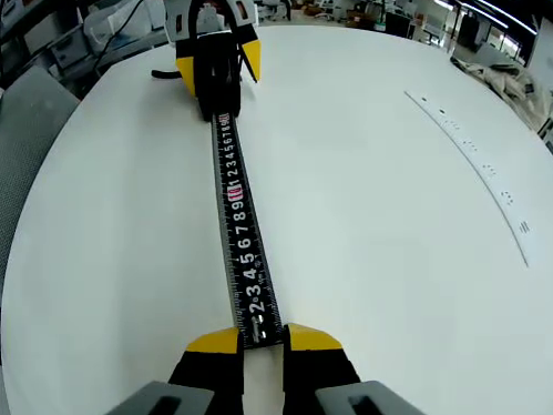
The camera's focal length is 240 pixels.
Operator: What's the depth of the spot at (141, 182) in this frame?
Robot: 18.8cm.
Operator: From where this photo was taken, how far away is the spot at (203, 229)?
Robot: 16.2cm.
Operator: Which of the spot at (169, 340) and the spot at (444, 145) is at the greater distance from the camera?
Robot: The spot at (444, 145).
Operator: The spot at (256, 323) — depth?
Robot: 11.2cm.
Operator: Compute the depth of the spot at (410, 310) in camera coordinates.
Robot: 12.8cm.
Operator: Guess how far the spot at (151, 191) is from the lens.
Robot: 18.2cm.
